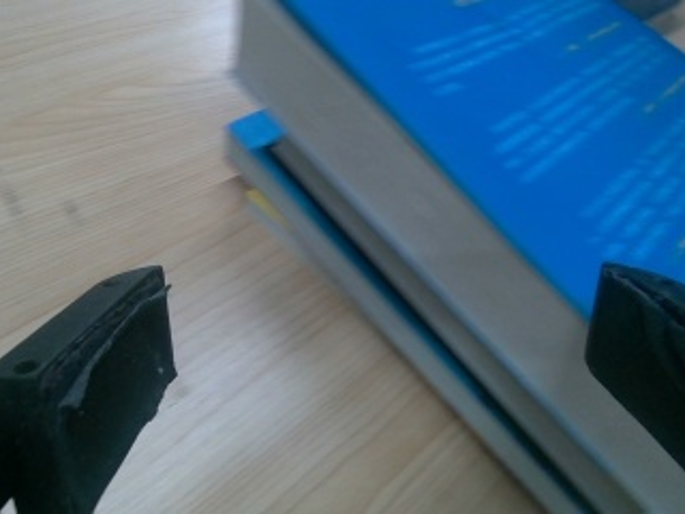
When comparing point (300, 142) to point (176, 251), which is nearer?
point (300, 142)

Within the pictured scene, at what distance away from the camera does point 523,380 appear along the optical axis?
152 mm

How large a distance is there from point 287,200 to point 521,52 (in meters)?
0.110

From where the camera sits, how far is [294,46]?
16.2 centimetres

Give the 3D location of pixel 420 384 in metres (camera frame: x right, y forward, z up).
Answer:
(0.035, 0.211, -0.058)

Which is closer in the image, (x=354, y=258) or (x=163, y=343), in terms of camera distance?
(x=163, y=343)

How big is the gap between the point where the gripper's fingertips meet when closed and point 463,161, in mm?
54

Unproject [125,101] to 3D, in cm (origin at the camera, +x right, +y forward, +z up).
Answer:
(-12.0, 25.2, 8.6)

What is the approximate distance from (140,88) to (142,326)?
0.222 m

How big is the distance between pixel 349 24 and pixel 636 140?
11.0 cm

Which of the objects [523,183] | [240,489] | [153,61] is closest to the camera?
[523,183]

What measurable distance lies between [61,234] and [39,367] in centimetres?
17.6

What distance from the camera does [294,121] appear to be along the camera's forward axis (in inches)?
7.06

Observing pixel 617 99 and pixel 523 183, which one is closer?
pixel 523 183

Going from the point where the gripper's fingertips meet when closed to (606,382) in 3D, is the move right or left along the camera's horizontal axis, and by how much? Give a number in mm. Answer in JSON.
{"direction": "right", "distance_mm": 44}

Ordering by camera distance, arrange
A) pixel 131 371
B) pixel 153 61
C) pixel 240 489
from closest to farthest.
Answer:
1. pixel 131 371
2. pixel 240 489
3. pixel 153 61

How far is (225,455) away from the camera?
17.9cm

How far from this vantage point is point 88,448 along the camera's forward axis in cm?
6.5

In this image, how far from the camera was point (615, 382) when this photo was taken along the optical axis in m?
0.087

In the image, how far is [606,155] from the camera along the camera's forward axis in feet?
0.524

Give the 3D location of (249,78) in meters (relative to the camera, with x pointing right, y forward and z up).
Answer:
(-0.038, 0.187, 0.073)

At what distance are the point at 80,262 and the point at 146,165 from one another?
2.40 inches

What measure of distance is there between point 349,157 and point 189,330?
0.334ft

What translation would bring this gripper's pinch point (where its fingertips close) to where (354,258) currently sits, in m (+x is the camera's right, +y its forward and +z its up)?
(-0.002, 0.081, 0.007)

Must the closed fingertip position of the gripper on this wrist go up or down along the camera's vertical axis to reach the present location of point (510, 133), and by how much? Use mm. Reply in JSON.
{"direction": "up", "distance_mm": 48}

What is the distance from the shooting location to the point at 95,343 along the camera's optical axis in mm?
67

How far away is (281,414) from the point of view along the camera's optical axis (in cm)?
19.1
